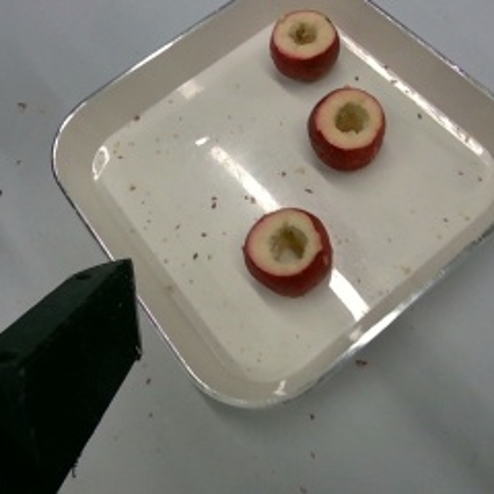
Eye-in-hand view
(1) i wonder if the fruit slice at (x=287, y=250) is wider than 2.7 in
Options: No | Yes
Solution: No
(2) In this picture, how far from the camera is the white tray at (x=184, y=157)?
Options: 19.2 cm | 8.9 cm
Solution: 19.2 cm
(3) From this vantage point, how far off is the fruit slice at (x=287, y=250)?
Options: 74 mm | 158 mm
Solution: 158 mm
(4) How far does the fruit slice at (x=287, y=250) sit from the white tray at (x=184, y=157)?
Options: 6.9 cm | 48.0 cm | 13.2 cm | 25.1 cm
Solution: 6.9 cm
